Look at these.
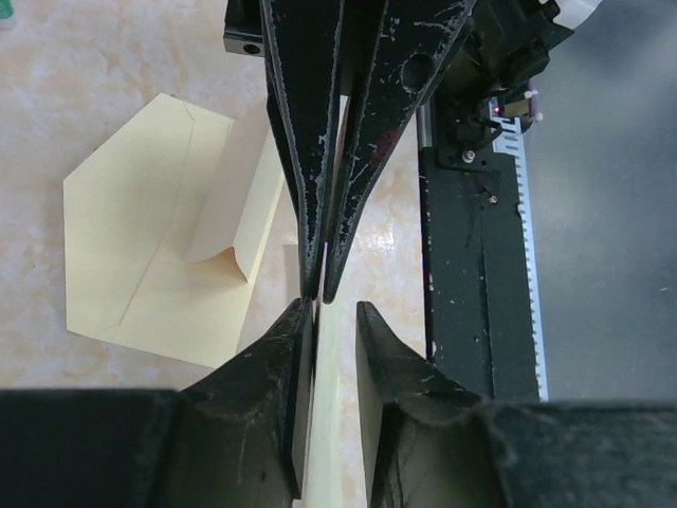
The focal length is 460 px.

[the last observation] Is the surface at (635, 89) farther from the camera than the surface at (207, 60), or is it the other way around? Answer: surface at (635, 89)
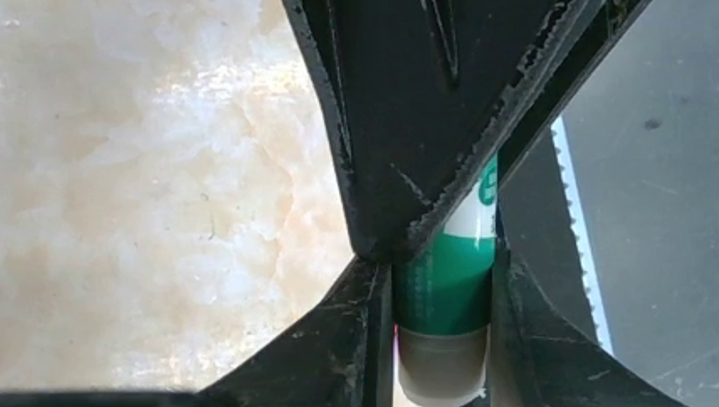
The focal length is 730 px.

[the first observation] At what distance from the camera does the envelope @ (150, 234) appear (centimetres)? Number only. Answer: 37.8
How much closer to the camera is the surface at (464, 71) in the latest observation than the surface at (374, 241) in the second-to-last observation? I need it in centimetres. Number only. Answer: 33.9
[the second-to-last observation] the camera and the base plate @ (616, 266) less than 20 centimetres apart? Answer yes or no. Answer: no
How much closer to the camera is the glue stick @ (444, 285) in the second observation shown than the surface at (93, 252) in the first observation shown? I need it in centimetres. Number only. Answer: 22.8
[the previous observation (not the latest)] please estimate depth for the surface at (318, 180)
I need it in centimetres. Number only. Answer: 13.0
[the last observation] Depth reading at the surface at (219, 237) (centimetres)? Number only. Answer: 34.2
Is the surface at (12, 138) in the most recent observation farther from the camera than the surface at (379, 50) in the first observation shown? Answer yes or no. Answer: yes
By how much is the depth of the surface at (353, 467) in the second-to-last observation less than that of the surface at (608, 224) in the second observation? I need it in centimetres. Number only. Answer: 6.1
